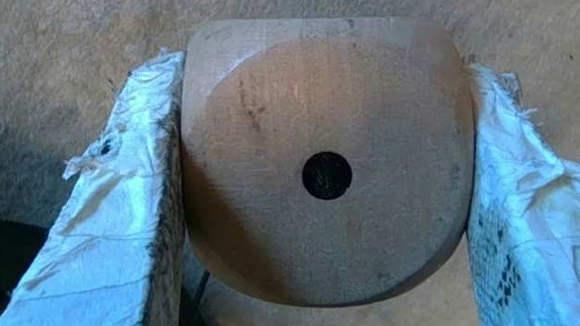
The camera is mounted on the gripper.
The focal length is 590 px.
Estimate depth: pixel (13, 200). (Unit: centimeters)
51.8 centimetres
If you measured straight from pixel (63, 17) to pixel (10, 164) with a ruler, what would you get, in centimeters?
14.0 centimetres
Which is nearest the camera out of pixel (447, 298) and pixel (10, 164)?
pixel (10, 164)
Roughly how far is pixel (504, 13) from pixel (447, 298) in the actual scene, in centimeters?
28.7 centimetres
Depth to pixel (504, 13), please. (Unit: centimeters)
47.4 centimetres
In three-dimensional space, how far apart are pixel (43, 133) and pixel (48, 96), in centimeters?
3.5 centimetres
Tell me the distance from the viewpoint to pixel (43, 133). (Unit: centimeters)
49.2 centimetres
